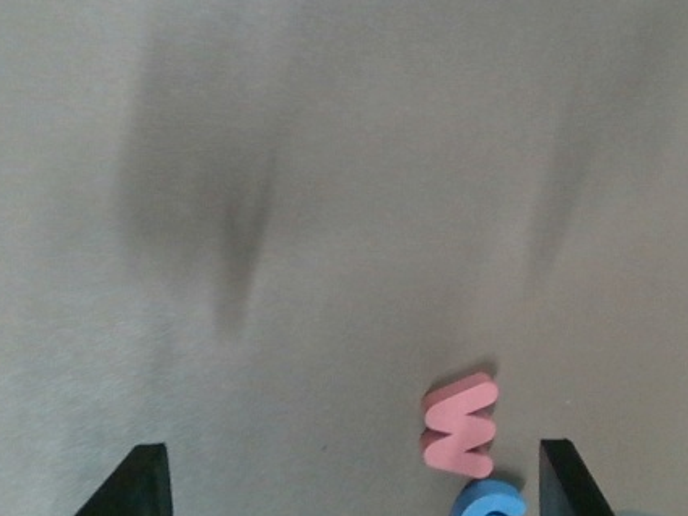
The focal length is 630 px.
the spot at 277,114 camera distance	177 mm
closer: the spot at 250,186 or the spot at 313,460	The spot at 250,186
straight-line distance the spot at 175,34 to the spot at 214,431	120 mm
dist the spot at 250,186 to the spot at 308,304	41 mm
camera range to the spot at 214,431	205 mm
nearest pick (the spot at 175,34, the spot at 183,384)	The spot at 175,34
